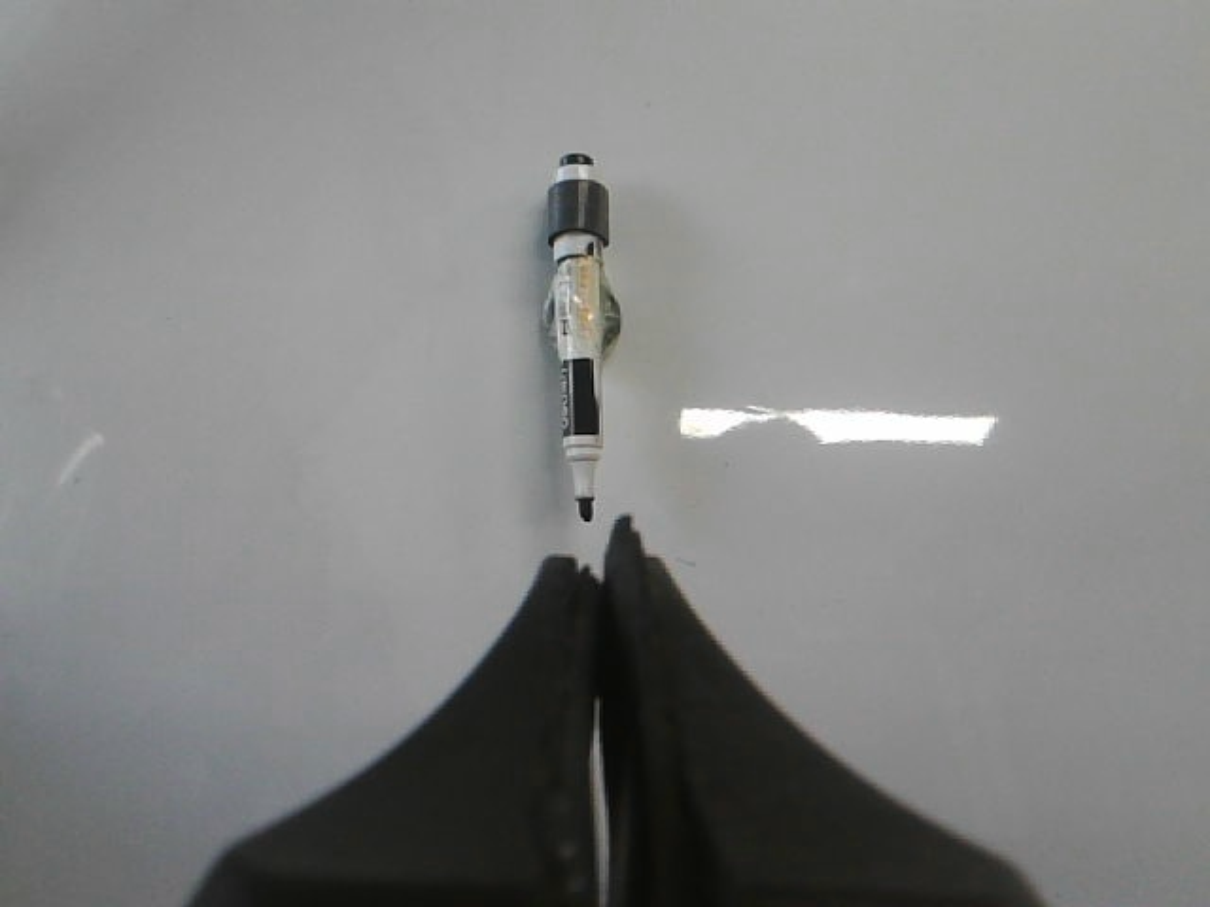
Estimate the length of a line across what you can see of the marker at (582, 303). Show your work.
Physical size: about 13.6 cm
Edges: (582, 155), (582, 518)
Size in the image = 518 - 155 = 363 px
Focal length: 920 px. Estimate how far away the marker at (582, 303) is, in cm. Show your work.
Depth = focal length * physical size / size in the image = 920 * 13.6 / 363 = 34.5 cm
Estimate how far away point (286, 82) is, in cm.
38.1
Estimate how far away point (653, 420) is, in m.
0.360
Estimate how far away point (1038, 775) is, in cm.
34.4
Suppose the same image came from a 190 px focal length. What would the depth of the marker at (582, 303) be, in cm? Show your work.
Depth = focal length * physical size / size in the image = 190 * 13.6 / 363 = 7.1 cm
